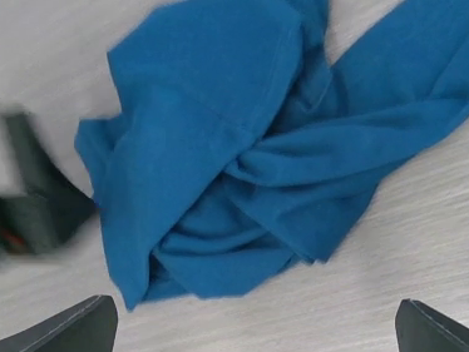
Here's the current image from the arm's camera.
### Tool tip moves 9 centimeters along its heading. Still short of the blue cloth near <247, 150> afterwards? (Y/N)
Y

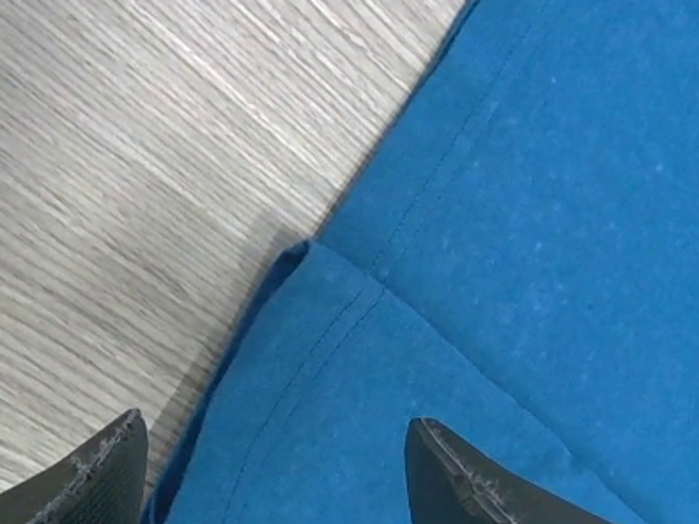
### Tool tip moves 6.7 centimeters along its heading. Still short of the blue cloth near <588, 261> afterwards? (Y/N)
Y

